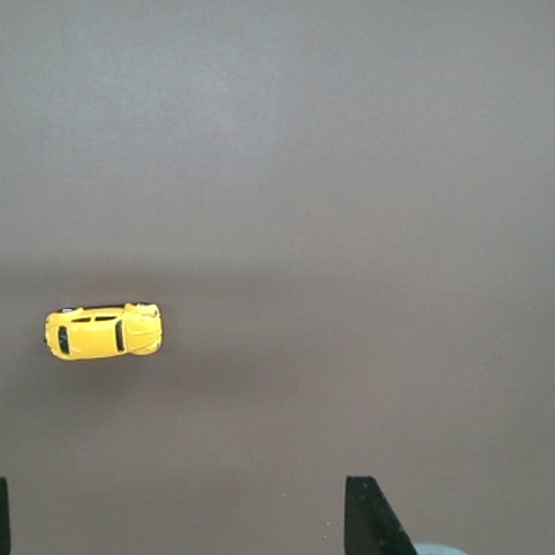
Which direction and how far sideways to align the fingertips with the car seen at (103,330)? Left by 8.9 cm
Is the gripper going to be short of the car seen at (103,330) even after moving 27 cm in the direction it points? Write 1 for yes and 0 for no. 1
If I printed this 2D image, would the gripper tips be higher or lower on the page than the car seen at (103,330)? Lower
